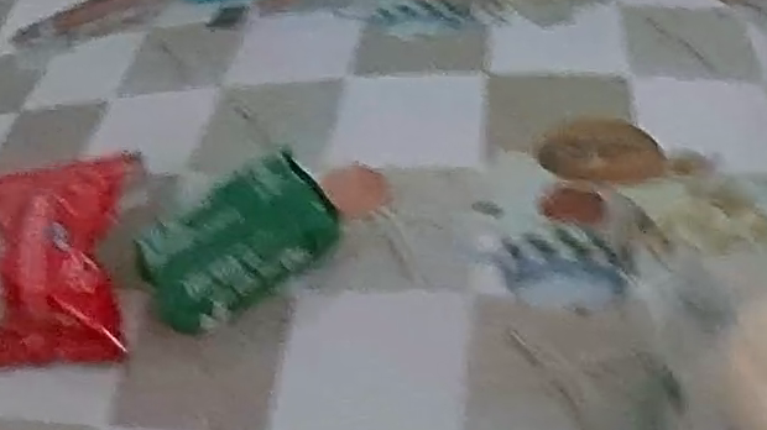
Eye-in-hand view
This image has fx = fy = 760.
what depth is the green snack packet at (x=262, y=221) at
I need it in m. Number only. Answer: 0.277
